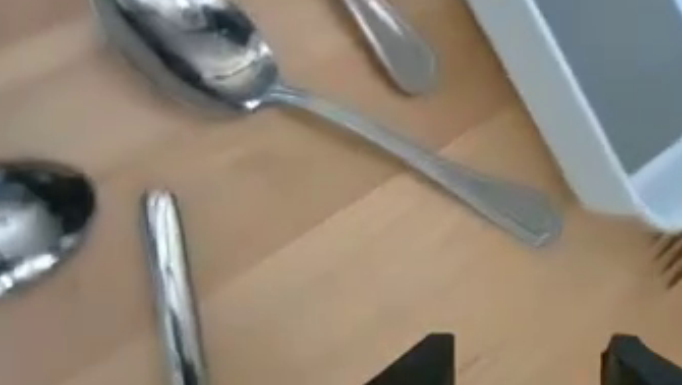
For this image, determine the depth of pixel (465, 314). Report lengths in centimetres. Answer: roughly 24.1 cm
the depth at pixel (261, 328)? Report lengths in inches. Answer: roughly 8.7 in
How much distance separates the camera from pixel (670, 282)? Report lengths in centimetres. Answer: roughly 26.9 cm
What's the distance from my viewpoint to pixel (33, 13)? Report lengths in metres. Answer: roughly 0.224 m
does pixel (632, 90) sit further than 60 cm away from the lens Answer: no
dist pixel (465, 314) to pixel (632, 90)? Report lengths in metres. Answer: roughly 0.126 m
